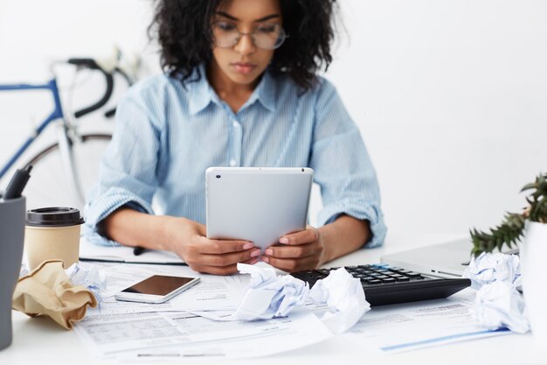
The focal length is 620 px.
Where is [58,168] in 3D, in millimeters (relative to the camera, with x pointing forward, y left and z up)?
(2840, 986, 64)

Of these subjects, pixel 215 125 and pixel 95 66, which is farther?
pixel 95 66

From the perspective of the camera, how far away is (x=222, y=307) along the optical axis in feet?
2.35

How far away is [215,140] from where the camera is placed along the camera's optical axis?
1.46 m

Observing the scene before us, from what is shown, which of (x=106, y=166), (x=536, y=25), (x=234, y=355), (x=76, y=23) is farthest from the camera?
(x=76, y=23)

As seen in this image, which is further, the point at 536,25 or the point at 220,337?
the point at 536,25

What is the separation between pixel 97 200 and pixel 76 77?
182 centimetres

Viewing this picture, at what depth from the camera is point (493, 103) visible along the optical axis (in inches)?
94.6

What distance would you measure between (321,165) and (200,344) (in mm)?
927

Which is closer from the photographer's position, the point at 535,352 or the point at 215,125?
the point at 535,352

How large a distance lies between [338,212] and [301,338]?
68 centimetres

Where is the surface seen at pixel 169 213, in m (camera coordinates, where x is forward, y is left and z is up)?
(1.49, 0.25, -0.07)

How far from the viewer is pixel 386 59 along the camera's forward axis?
2.56 metres

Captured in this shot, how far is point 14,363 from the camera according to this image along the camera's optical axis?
54 centimetres

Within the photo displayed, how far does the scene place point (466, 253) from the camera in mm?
995

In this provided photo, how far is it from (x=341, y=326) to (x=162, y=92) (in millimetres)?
958

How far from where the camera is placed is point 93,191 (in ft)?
4.23

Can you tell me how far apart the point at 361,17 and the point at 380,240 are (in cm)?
158

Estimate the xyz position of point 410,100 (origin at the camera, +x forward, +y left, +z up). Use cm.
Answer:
(252, -56, 34)

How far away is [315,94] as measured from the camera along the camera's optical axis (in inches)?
60.1

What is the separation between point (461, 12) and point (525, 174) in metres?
0.67

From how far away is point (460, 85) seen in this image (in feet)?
8.01

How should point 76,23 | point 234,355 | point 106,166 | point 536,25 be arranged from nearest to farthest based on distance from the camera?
point 234,355, point 106,166, point 536,25, point 76,23
